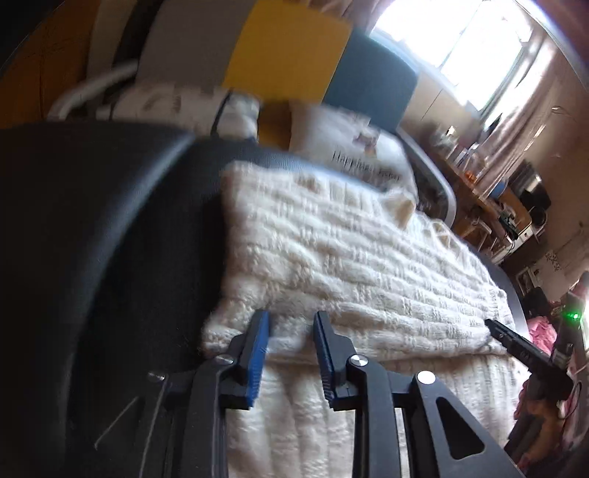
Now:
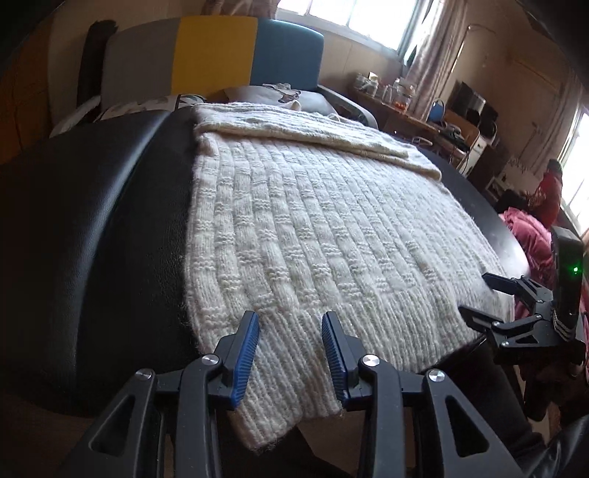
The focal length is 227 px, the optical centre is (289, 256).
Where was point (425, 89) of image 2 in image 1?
[497, 164]
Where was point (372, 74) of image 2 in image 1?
[451, 131]
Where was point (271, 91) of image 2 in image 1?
[346, 124]
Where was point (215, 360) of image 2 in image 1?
on the gripper
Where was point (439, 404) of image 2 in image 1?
on the gripper
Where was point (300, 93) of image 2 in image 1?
[379, 136]
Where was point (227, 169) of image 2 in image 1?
out of view
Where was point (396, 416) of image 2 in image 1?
on the gripper
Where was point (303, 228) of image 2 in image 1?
out of view
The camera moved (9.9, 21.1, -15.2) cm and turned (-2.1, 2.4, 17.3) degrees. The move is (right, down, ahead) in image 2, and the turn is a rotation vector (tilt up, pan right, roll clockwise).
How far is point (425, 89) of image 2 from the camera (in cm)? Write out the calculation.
Same point in image 1: (497, 164)
Lens distortion: too large to triangulate
Depth: about 113.2 cm
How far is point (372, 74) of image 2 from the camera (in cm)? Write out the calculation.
Same point in image 1: (451, 131)
Lens distortion: too large to triangulate
Depth: about 113.6 cm
